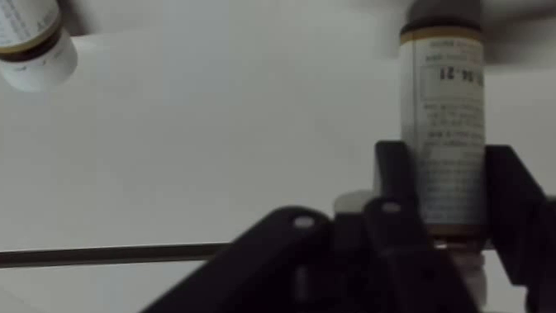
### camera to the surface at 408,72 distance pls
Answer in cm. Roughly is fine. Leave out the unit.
17

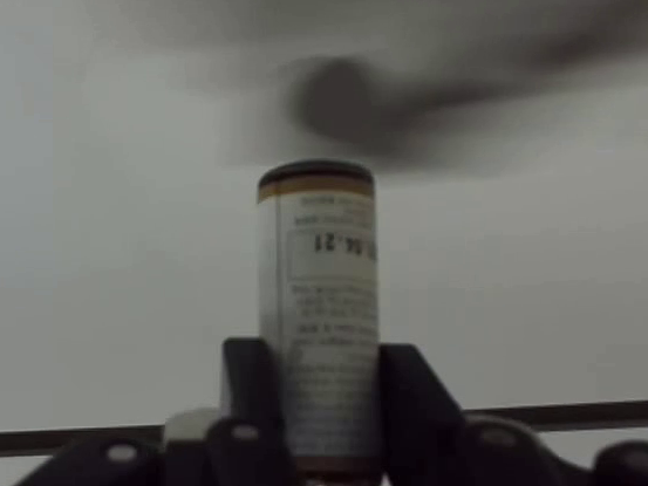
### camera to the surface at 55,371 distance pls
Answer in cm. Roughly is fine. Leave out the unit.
27

